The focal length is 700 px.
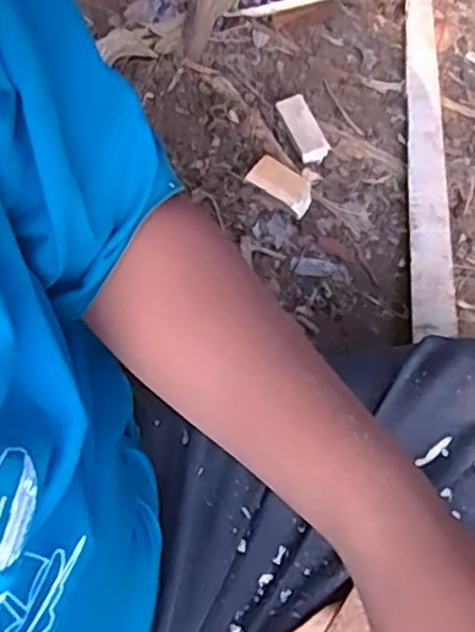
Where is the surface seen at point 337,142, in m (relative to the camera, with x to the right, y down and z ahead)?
(0.139, -0.242, 0.952)

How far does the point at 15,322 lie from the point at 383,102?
87.2 centimetres

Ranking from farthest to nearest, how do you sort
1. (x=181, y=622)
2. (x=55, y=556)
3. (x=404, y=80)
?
(x=404, y=80)
(x=181, y=622)
(x=55, y=556)

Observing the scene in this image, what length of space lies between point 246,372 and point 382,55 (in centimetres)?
92.4

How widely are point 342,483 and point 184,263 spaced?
0.430ft

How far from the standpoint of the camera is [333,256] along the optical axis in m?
0.871

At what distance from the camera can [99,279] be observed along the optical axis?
34.9 centimetres

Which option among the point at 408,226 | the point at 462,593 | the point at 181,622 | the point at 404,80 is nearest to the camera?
the point at 462,593

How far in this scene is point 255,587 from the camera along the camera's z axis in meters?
0.474

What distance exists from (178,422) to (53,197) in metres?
0.253

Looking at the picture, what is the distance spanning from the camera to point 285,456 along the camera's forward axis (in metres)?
0.311

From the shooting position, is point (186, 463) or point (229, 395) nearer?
point (229, 395)

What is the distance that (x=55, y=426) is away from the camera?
0.922ft

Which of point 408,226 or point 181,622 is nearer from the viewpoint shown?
point 181,622

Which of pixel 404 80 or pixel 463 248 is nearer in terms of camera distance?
pixel 463 248

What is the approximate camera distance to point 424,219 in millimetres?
876

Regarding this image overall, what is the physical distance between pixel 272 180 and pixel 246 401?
1.895 feet

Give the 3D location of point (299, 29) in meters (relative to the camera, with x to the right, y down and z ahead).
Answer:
(0.096, -0.446, 1.052)

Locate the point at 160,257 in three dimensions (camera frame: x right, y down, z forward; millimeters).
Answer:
(-38, -30, 351)

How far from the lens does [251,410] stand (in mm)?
321

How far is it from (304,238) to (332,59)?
0.344 metres

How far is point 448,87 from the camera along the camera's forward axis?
1.070m

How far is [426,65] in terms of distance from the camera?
1.050m
